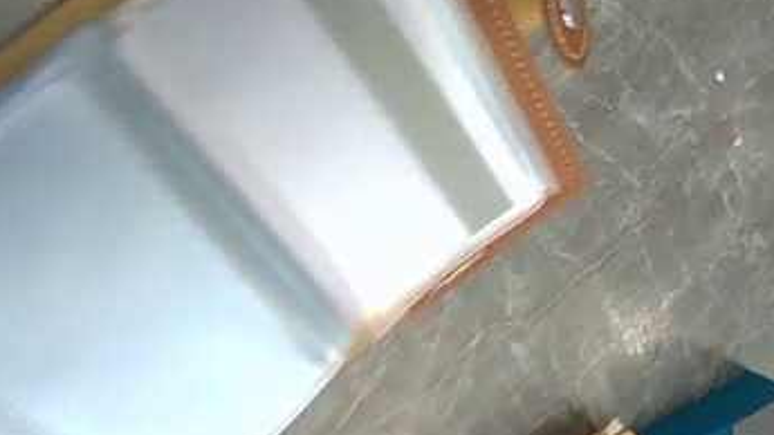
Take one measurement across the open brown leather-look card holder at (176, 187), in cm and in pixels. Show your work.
True size ≈ 9.7 cm
Edges: (38, 18), (324, 384)
Apparent size = √((324 − 38)² + (384 − 18)²) = 464 px
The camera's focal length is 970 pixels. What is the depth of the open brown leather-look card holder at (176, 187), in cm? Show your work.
Depth = focal length × true size / apparent size = 970 × 9.7 / 464 = 20.3 cm
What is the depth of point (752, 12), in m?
0.293
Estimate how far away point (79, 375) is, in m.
0.196
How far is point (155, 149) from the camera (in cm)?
19.0
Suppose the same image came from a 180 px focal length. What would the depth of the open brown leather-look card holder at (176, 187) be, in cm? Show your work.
Depth = focal length × true size / apparent size = 180 × 9.7 / 464 = 3.8 cm
